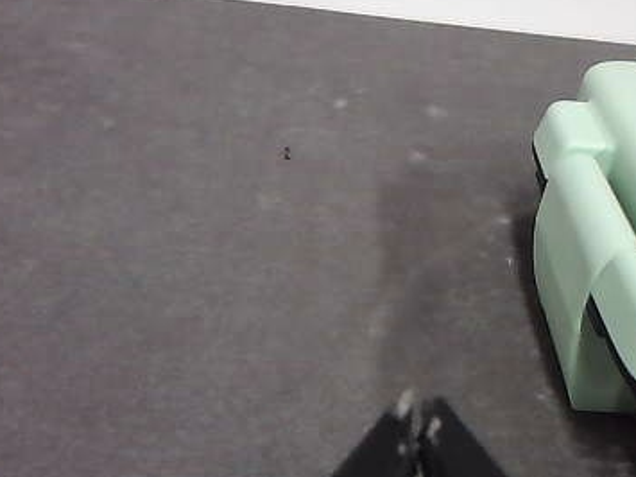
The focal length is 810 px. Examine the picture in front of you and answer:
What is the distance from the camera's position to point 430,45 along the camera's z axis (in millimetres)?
639

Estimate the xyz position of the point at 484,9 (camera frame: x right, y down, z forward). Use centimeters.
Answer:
(14.4, -19.9, 69.5)

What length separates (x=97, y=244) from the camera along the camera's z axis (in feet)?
1.226

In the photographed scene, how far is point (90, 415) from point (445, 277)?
163 mm

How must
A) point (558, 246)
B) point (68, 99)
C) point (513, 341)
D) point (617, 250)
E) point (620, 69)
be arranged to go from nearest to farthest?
point (617, 250) → point (558, 246) → point (513, 341) → point (620, 69) → point (68, 99)

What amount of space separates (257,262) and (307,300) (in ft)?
0.113

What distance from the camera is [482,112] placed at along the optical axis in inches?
21.05

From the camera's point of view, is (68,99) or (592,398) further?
(68,99)

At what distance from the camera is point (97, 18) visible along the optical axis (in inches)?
24.43

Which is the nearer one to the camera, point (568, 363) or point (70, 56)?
point (568, 363)

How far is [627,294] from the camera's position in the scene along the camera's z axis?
0.784ft

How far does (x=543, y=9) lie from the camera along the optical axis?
0.692m

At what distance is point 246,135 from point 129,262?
14.0 cm

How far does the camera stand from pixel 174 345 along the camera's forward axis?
12.57 inches

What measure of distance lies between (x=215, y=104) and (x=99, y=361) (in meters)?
0.239

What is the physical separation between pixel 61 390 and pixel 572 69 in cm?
47.3

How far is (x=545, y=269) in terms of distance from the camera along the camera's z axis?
1.078 feet

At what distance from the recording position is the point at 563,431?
29.0cm

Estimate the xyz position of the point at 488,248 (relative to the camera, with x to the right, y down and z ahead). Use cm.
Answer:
(8.3, 0.5, 39.3)

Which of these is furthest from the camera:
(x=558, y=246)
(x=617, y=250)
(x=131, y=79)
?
(x=131, y=79)

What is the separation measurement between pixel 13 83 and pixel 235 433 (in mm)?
317

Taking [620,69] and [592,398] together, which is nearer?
[592,398]

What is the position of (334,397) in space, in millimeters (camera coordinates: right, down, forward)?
(6, 58, 300)
